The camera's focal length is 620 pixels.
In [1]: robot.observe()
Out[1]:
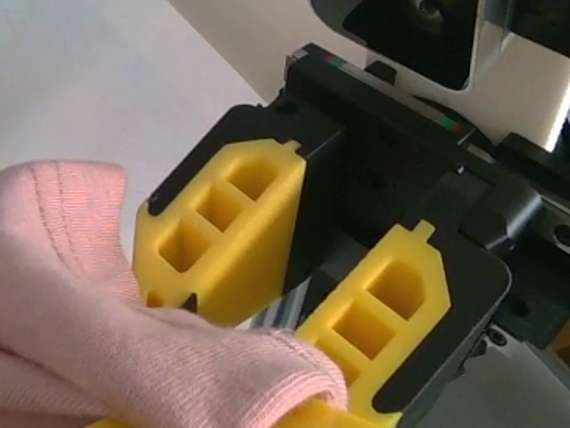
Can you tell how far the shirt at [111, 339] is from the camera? 3.0 inches.
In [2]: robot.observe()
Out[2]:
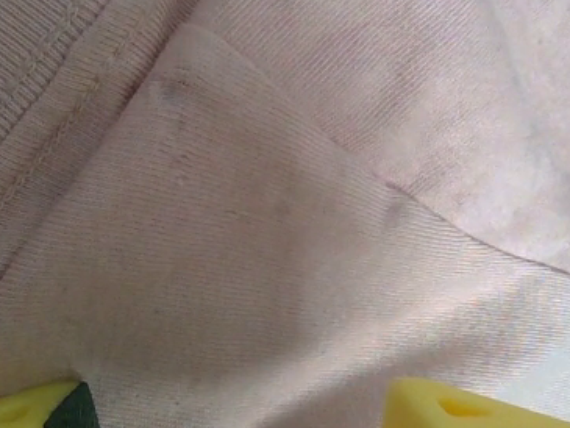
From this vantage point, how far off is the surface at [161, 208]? 3.5 inches.
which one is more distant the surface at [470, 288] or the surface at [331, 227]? The surface at [470, 288].
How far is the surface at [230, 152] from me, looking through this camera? 3.7 inches.
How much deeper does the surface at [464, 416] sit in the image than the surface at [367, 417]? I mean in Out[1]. 21.1 inches.
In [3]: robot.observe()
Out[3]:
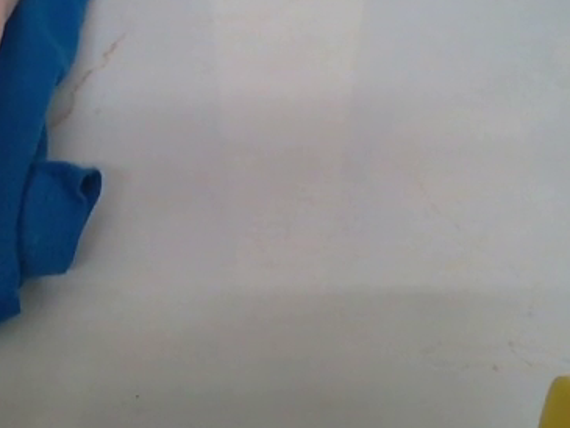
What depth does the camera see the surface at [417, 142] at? 8.0 inches.
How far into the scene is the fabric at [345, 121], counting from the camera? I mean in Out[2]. 4.1 inches.
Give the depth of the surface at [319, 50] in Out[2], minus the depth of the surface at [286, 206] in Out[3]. -3.5 inches.
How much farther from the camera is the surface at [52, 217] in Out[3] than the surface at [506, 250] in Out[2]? 1.1 inches.
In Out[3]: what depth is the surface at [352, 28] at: 9.4 inches.
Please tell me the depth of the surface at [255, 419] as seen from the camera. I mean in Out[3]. 6.0 inches.
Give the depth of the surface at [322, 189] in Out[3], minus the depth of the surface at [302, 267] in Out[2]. 3.4 inches.
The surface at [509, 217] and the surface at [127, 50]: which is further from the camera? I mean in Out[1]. The surface at [127, 50].
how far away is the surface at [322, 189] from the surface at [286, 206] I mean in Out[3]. 0.5 inches.
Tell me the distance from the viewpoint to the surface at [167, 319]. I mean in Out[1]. 3.2 inches.
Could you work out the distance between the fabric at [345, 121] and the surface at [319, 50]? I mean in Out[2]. 0.5 inches.
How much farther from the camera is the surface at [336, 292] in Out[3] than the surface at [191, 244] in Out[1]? 1.1 inches.
